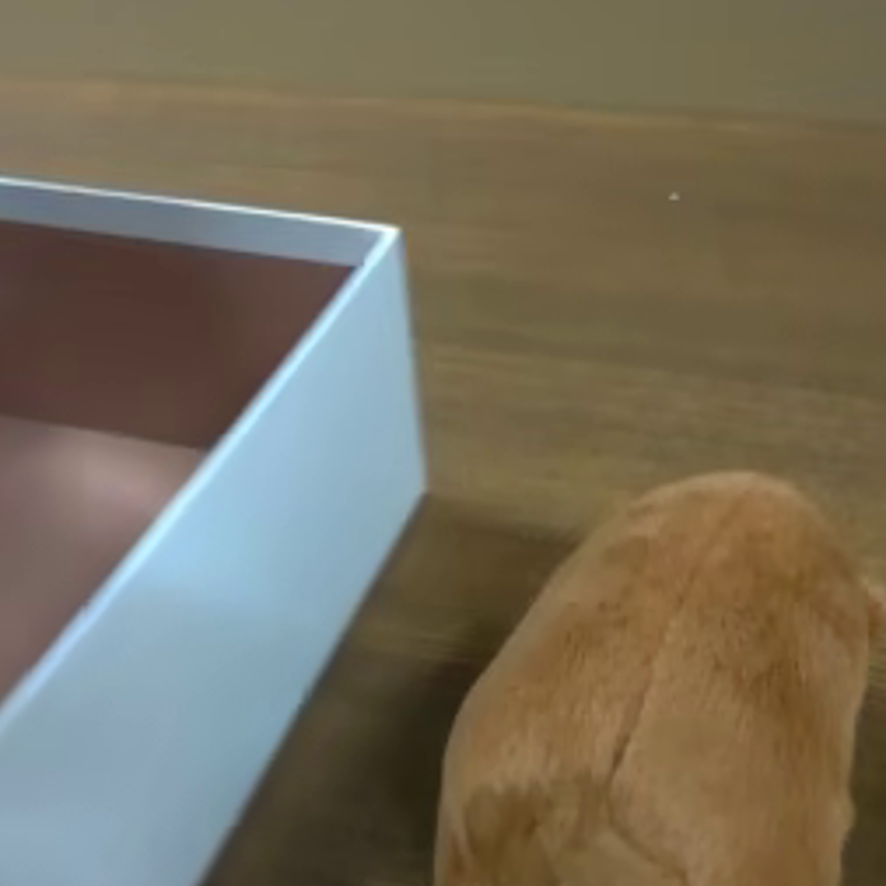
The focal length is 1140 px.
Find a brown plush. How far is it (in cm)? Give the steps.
Position in the image: (646, 800)
Opposite edges: (487, 671), (849, 792)
Size in the image = sqrt((849 - 487)**2 + (792 - 671)**2) = 382 px
Actual size ~ 7.1 cm
Distance from the camera = focal length * actual size / size in the image = 1140 * 7.1 / 382 = 21.2 cm
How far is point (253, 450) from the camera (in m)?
0.245
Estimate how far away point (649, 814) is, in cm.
19.6
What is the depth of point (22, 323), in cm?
36.1
